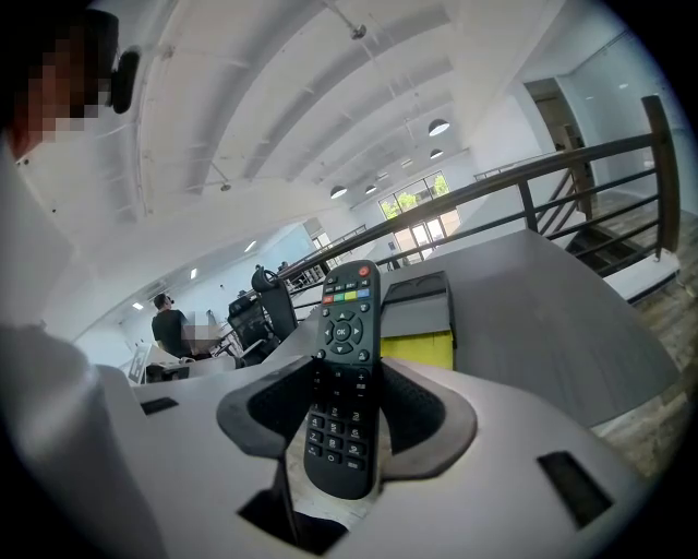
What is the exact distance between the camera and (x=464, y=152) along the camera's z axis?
4054 millimetres

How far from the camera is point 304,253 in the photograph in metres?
5.451

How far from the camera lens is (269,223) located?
13.934 feet

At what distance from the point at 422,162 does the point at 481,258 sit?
6.279 metres

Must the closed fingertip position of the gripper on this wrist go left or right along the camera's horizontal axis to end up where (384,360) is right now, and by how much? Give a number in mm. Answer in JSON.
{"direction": "right", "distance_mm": 28}

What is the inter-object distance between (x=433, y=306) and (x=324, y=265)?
104.9 cm

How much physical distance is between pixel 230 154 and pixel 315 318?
3.820m

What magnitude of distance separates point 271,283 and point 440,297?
3.170ft

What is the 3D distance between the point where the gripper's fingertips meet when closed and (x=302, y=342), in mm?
651

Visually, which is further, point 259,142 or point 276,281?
point 259,142

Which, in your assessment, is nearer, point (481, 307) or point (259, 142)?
point (481, 307)

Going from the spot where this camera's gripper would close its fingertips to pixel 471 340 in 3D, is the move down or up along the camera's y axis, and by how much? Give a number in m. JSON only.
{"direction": "down", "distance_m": 0.079}

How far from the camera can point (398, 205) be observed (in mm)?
5789

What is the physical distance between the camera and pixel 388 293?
0.537m

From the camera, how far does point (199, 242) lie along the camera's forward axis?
2.995 m

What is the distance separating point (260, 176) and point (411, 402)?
5.144 m

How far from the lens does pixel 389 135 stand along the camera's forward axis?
12.435ft

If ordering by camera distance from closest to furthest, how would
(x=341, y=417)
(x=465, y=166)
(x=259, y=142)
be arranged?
(x=341, y=417) → (x=259, y=142) → (x=465, y=166)

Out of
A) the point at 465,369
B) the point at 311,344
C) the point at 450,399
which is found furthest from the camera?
the point at 311,344

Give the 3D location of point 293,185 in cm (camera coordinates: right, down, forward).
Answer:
(-169.4, -298.7, 466.5)

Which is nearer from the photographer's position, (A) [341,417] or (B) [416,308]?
(A) [341,417]

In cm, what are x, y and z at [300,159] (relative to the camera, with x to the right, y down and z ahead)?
(-127.0, -322.9, 379.5)

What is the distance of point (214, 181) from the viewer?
2.715 meters

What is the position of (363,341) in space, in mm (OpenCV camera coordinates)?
(10, 37, 94)

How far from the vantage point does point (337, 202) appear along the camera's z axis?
5970mm

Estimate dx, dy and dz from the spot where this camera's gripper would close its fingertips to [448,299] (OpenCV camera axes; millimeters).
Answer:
(249, -5, 251)

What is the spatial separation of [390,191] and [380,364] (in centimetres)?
694.7
